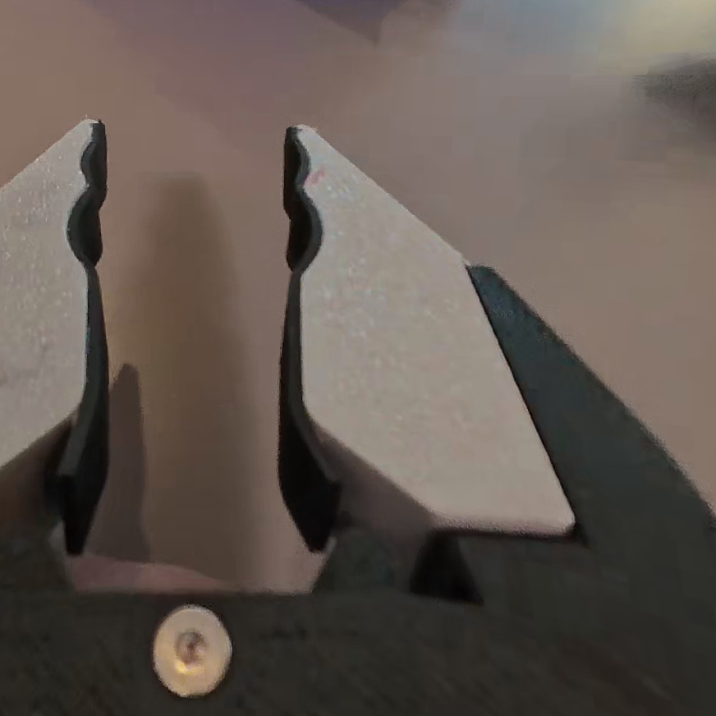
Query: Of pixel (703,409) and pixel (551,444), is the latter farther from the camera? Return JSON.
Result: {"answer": false}
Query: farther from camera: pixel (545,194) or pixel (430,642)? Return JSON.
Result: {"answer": "pixel (545,194)"}
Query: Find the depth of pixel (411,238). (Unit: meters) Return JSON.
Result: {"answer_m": 0.102}
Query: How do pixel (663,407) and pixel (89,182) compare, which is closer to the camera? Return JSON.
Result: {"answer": "pixel (89,182)"}
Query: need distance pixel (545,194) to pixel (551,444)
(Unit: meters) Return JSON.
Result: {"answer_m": 0.200}
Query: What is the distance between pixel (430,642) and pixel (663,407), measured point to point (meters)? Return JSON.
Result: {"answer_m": 0.191}
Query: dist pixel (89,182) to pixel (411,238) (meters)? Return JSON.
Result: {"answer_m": 0.052}
